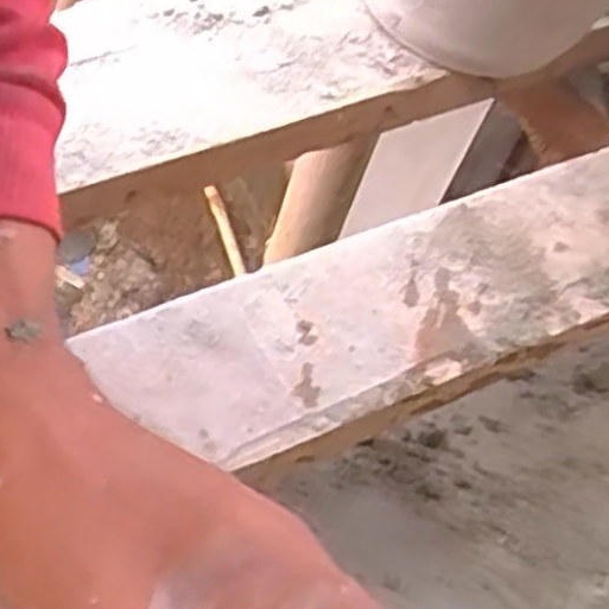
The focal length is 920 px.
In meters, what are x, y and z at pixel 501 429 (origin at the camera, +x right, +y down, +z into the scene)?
(0.135, 0.086, 0.688)

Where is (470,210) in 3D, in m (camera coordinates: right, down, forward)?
(0.098, -0.058, 0.572)

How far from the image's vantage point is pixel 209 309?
1.629 feet

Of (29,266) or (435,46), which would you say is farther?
(435,46)

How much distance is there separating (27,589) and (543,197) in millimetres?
452

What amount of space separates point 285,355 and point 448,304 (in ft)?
0.33

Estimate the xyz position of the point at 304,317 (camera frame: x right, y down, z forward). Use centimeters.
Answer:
(-0.1, 0.6, 50.9)

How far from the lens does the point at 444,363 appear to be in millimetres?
512

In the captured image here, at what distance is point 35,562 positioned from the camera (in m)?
0.21

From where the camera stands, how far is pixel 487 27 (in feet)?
1.92

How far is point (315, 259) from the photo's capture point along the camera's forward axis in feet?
1.75

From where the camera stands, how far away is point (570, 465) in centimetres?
67.2

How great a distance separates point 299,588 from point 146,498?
0.05m

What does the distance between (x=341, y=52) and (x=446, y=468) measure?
0.965ft

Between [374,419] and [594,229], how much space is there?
0.19 meters

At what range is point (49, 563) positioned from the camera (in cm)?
20.9

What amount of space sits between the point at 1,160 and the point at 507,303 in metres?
0.35

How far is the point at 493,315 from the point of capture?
536 mm

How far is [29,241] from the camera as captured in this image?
251 millimetres
